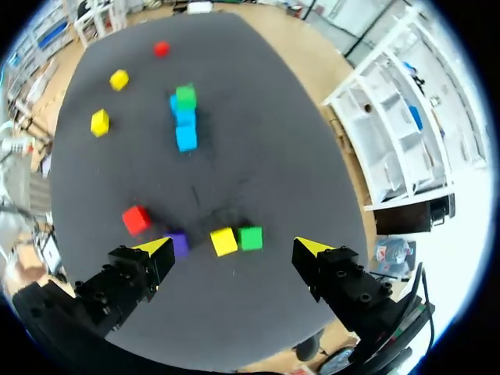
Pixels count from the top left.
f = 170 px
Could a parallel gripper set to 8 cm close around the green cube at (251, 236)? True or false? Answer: true
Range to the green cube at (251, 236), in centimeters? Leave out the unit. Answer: 22.4
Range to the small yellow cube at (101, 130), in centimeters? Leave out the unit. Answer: 22.4
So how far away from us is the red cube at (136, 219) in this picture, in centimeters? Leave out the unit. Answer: 19.5
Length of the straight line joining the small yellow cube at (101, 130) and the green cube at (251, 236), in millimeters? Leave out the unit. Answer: 331
